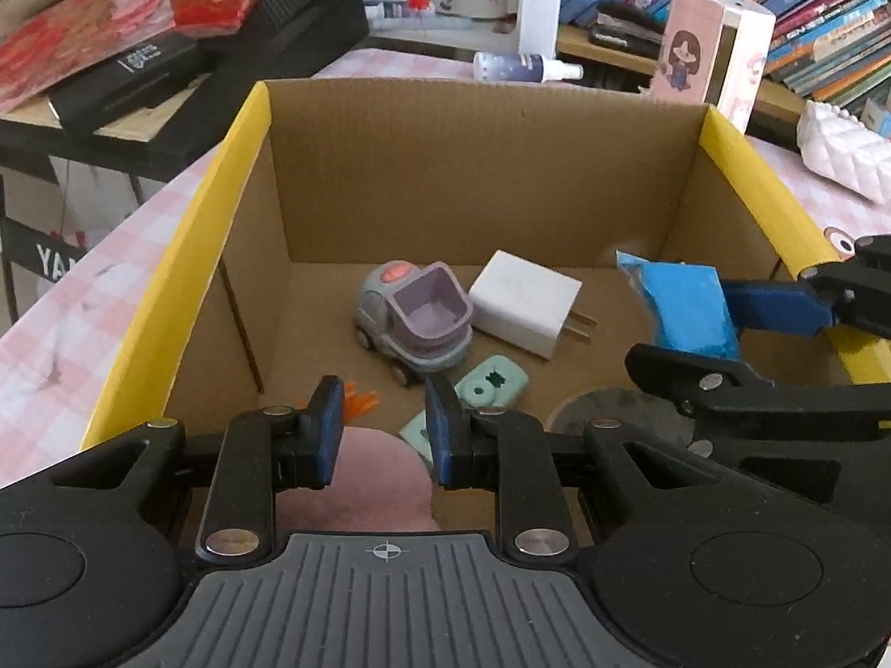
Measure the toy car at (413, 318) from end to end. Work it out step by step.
Physical size ≈ 5.6 cm
Edge pixels: (411, 384), (415, 265)
Size in the image = √((415 − 411)² + (384 − 265)²) = 119 px
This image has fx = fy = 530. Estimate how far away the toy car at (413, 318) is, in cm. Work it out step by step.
Distance from the camera = focal length × physical size / size in the image = 530 × 5.6 / 119 = 24.9 cm
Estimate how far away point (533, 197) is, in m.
0.270
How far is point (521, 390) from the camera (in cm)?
23.0
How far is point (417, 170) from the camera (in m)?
0.263
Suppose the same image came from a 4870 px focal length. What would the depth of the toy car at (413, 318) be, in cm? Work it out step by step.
Distance from the camera = focal length × physical size / size in the image = 4870 × 5.6 / 119 = 229.2 cm
